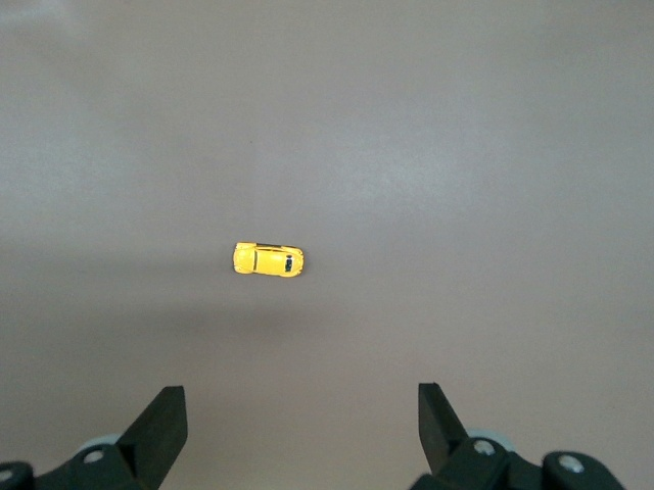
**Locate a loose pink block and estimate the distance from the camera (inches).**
loose pink block not found

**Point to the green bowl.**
no green bowl in view

**need distance pixel (114, 346) to pixel (364, 399)
(in inches)**
about 16.1 inches

**Estimate, in the real 3D scene, the distance from the car seen at (267, 259) to pixel (146, 102). (in inches)**
about 11.8 inches

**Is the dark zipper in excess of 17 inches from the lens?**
not visible

**From where this photo was taken, how far away is pixel (231, 48) (inches)?**
about 23.0 inches

